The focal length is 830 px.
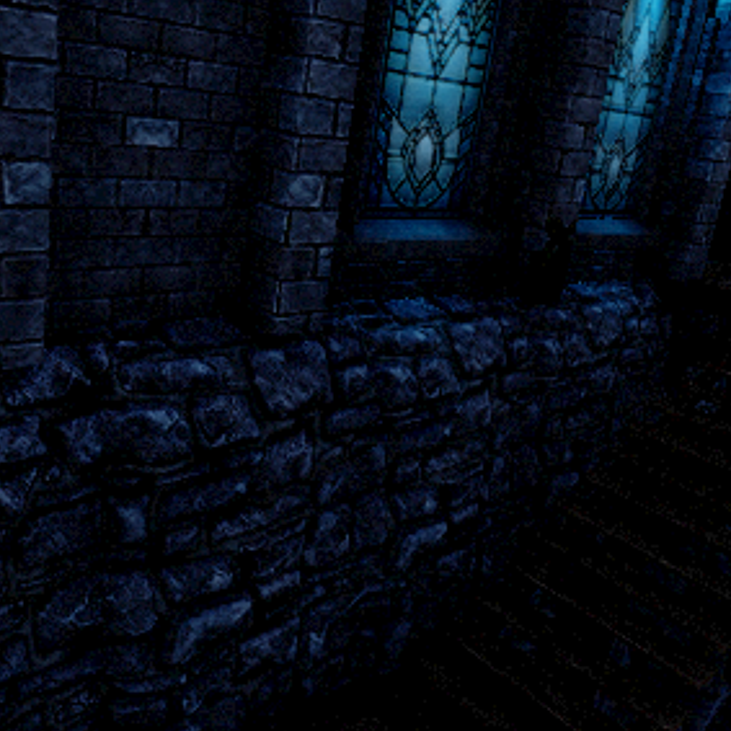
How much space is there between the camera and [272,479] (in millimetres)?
5755

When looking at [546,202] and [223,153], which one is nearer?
[223,153]

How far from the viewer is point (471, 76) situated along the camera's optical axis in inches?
267

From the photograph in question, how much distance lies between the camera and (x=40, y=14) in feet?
12.9

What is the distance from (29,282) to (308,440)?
7.50 feet

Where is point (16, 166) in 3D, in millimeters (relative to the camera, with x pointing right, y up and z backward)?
(-1743, 1010, -4134)

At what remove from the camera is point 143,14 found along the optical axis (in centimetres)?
471

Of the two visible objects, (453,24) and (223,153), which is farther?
(453,24)

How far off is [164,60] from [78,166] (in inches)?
32.3

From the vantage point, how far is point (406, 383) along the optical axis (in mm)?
6502

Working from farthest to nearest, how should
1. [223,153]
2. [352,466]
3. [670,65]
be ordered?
[670,65]
[352,466]
[223,153]

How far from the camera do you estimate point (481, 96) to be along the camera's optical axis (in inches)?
274

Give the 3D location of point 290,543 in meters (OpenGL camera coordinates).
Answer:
(-0.53, -1.26, -6.08)

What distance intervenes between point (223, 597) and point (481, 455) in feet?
9.10

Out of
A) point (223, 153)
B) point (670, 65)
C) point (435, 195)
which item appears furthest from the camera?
point (670, 65)

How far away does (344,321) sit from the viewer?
647 cm

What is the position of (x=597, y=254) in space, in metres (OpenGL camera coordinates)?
(2.57, 1.24, -8.95)

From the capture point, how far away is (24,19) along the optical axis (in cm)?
391

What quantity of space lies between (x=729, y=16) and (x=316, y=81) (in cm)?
608

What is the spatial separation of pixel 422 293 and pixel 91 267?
3050mm

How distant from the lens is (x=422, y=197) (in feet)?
22.6

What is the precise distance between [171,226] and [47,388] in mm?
1285

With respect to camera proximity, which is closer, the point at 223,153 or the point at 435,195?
the point at 223,153
